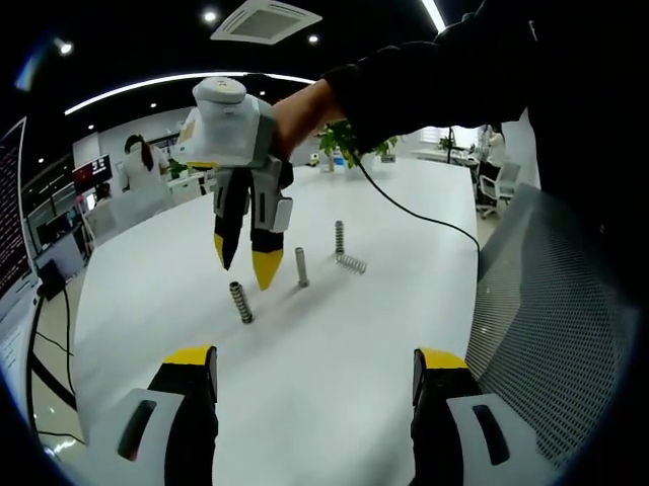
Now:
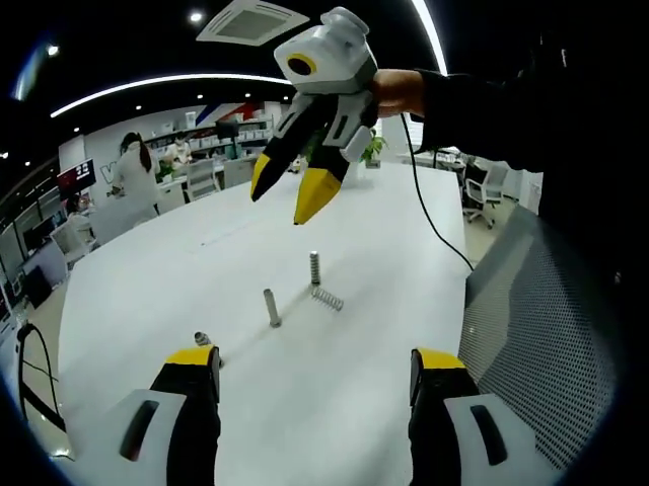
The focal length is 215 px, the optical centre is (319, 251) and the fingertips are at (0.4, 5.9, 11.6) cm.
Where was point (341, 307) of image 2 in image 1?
[365, 270]
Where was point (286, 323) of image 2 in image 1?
[313, 284]
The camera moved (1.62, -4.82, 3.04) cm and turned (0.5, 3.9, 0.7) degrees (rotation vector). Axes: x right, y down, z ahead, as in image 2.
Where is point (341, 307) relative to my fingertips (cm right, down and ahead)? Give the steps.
In image 1: (365, 270)
Lens distortion: small
Corrected for the turn = (365, 270) rotated by (-0.5, -3.9, -0.7) degrees = (350, 271)
Disparity in y = 271 - 307 = -36 px
Pixels from centre = 271 - 251 = 20 px
Depth = (focal length · move down - pixels from centre · move ahead) / disparity = (215 · (-4.82) - 20 · 3.04) / (-36) = (-1036.3 - 60.8) / (-36) = -1097.1 / (-36) = 30.5 cm
Right of the camera ≈ 3.3 cm
Down from the camera ≈ 8.1 cm
From the fingertips = (right, down, depth) - fingertips = (3.3, 8.1, 30.5) - (0.4, 5.9, 11.6) = (2.9, 2.2, 18.9) cm
Would the fingertips close on that exact spot? no
